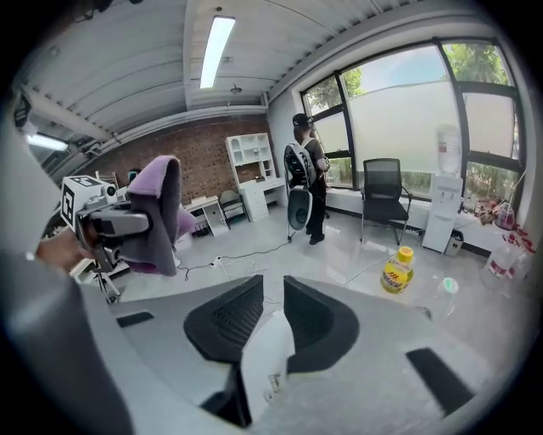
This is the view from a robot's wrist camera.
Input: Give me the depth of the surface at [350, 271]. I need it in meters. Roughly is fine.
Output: 1.1 meters
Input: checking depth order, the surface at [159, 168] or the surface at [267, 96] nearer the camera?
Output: the surface at [159, 168]
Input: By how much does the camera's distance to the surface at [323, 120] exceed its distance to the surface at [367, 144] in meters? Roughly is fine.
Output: 0.5 meters
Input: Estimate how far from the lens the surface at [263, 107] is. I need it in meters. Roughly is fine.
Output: 2.6 meters
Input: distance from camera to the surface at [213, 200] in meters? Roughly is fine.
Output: 2.4 meters
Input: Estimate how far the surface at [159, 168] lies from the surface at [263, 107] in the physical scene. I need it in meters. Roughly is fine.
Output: 3.5 meters
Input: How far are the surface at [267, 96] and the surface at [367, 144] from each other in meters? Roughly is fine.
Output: 2.6 meters
